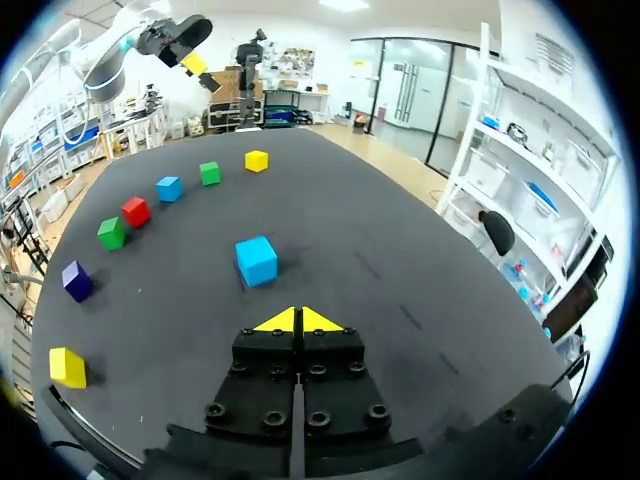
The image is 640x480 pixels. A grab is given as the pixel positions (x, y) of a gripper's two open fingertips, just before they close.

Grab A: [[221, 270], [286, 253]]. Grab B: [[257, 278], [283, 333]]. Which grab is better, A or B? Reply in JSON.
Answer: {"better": "A", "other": "finger_hits_object"}

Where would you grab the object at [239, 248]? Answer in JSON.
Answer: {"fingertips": [[231, 275], [281, 258]]}

